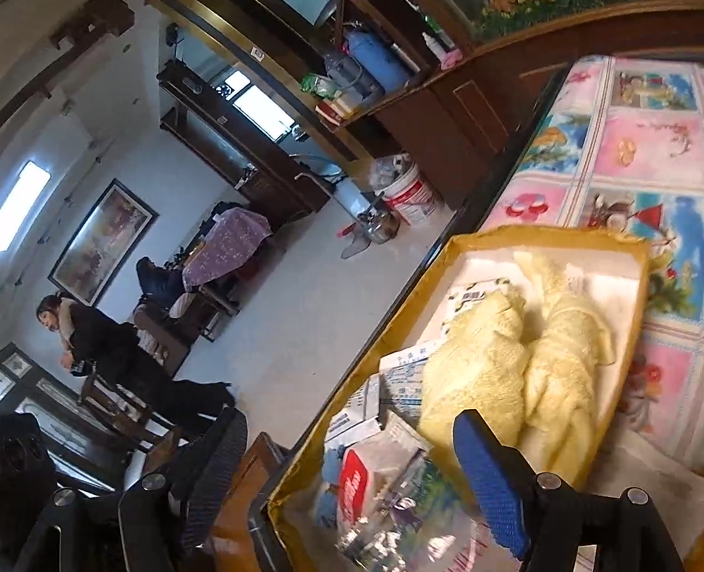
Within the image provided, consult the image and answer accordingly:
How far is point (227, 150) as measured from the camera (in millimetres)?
4307

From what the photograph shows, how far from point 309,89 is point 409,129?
700mm

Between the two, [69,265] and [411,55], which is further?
[69,265]

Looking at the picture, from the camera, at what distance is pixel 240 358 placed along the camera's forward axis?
2732 mm

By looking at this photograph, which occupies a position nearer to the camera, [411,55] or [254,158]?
[411,55]

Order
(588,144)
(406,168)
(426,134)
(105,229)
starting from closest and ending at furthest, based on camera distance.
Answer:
(588,144) < (426,134) < (406,168) < (105,229)

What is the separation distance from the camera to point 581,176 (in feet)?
0.911

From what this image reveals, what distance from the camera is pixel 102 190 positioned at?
3.773 metres

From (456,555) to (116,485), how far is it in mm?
5144

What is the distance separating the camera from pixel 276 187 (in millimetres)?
3832

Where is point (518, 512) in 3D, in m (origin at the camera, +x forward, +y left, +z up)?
(0.058, -0.039, -0.051)

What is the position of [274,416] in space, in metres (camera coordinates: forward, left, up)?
(1.857, 0.457, -0.757)

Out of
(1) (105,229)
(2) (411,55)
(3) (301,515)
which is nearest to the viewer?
(3) (301,515)

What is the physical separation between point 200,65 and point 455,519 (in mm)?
4738

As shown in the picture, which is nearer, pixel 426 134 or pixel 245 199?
pixel 426 134

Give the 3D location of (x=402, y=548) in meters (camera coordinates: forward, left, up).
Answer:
(0.123, -0.025, -0.121)

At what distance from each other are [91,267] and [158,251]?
1.073 meters

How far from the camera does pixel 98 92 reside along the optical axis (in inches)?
96.35

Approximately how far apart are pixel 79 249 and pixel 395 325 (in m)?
5.202

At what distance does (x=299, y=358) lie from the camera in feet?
6.795

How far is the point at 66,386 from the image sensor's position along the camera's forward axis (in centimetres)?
373.1

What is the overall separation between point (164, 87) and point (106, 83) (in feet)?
2.355

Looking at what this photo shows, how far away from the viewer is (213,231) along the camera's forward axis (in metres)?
3.489
